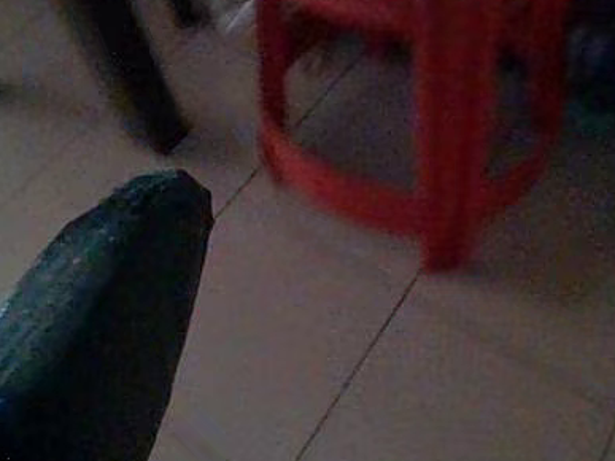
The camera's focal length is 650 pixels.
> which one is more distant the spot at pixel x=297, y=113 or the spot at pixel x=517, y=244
the spot at pixel x=297, y=113
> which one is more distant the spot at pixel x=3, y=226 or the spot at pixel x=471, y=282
the spot at pixel x=3, y=226
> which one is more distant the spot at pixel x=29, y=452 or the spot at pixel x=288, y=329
the spot at pixel x=288, y=329
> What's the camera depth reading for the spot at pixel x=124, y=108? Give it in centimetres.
about 89.0 cm
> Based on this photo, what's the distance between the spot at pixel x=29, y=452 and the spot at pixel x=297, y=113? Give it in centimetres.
about 92.9 cm
